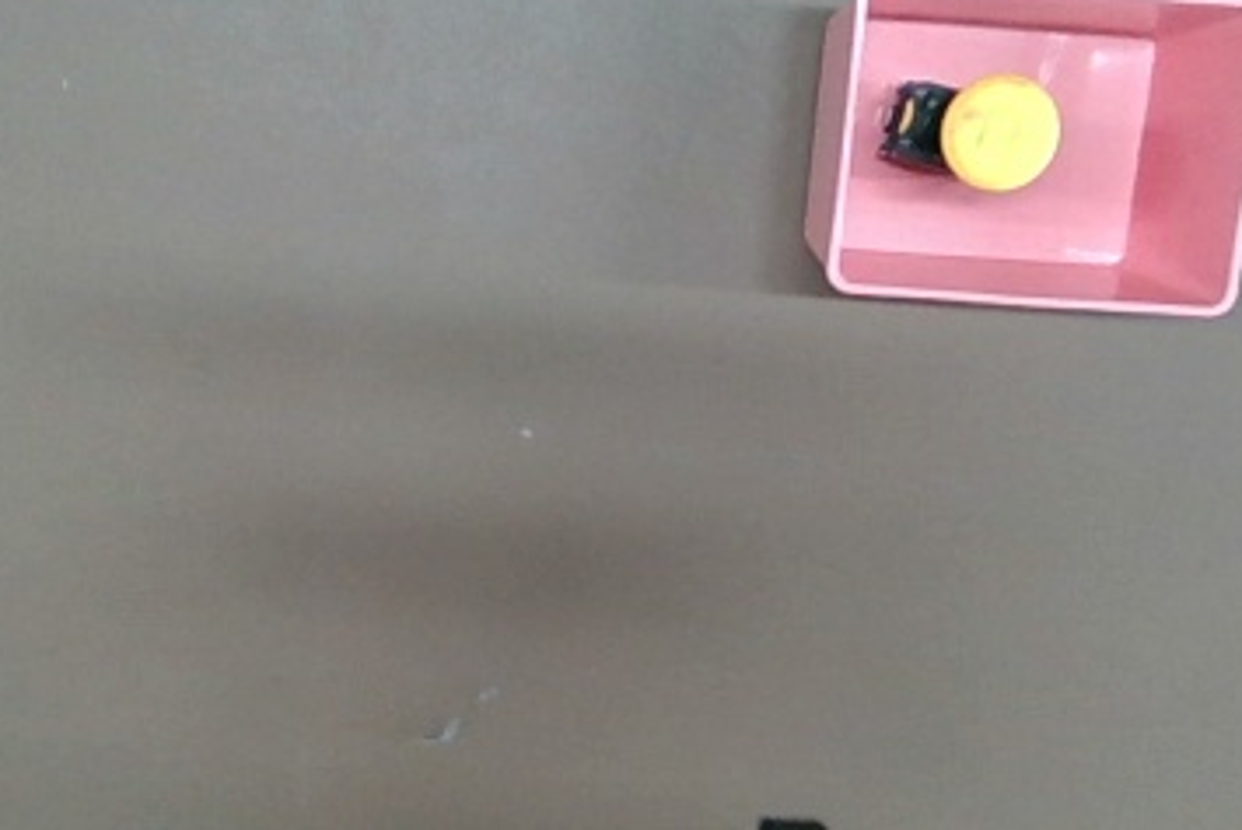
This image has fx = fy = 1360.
* **the yellow button at pixel x=998, y=127 width across (millimetres):** 39
* **front-most of the yellow button at pixel x=998, y=127, the pink bin at pixel x=1131, y=229:** yellow button
